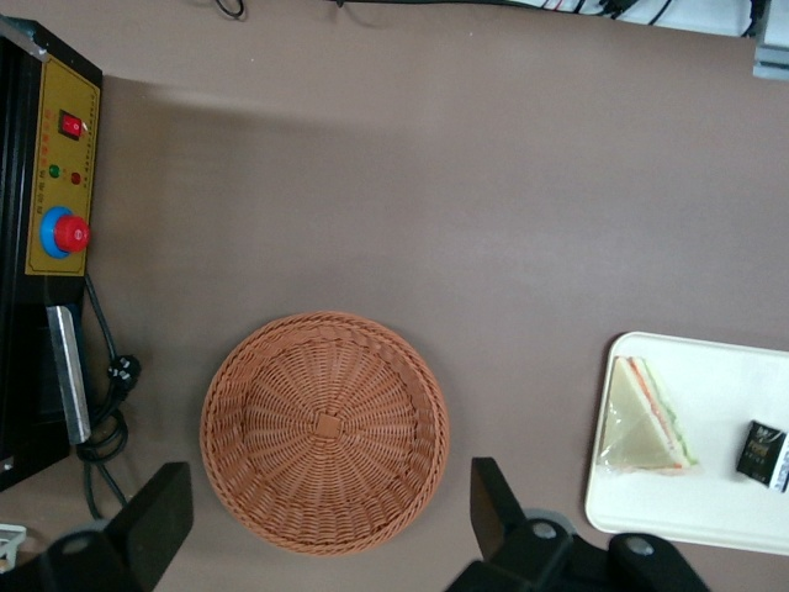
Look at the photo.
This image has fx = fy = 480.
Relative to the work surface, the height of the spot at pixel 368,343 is 33mm.
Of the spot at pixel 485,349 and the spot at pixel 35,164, the spot at pixel 35,164 is higher.
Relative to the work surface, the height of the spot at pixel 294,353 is 19mm.
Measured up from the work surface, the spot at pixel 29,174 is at 117mm.
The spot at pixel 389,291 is 0mm above the work surface.
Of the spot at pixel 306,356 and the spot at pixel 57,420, the spot at pixel 57,420 is higher.
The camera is 615mm above the work surface.
